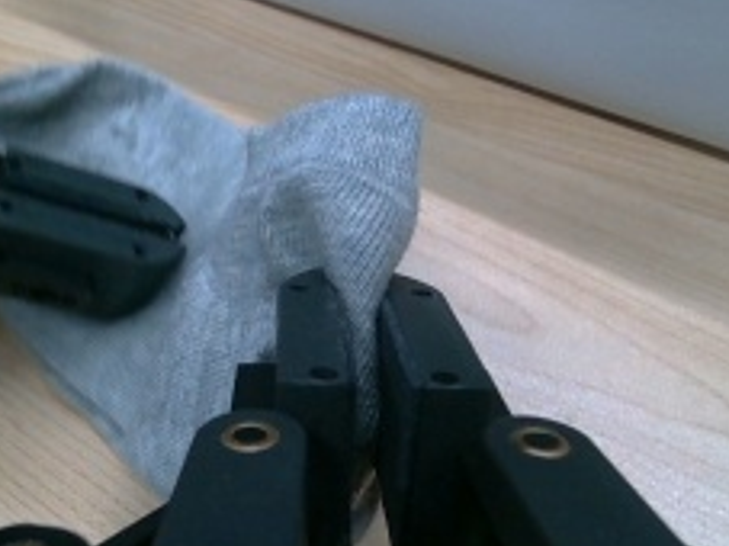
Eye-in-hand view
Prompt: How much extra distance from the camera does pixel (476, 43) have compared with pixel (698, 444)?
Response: About 55 mm.

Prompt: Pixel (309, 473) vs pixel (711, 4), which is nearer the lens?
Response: Pixel (309, 473).

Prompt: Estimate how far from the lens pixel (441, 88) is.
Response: About 202 mm.

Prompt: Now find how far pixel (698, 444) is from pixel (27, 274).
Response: About 134 mm.

